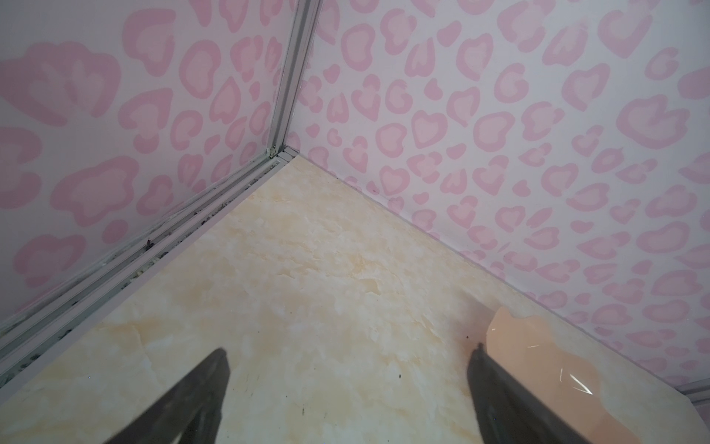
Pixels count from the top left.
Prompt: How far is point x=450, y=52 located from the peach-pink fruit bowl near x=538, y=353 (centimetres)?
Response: Approx. 52.5 cm.

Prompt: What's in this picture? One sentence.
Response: A wrist or gripper camera view of a cream marbled surface with a peach wavy-edged dish at the lower right, enclosed by white panels printed with pink hearts, and two blurry dark gripper fingers at the bottom.

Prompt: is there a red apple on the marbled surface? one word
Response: No

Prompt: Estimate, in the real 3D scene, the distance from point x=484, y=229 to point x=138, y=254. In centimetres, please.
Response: Approx. 66.7 cm.

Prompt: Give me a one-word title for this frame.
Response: Workspace

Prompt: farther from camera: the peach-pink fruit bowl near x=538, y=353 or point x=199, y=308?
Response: The peach-pink fruit bowl near x=538, y=353.

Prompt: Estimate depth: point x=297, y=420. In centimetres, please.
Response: Approx. 27.0 cm.

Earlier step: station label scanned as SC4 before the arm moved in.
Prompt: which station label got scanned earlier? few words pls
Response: Station label SC4

